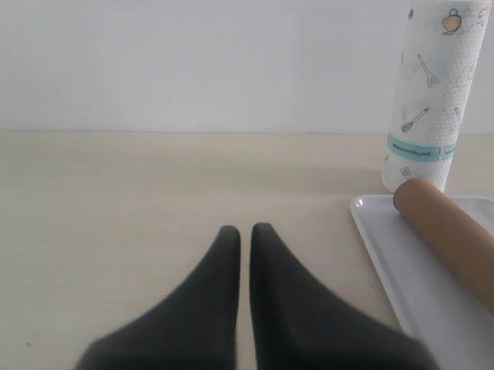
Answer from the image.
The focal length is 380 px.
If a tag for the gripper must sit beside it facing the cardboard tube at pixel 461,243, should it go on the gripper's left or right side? Right.
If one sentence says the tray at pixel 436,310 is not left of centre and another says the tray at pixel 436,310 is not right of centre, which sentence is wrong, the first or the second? The second.
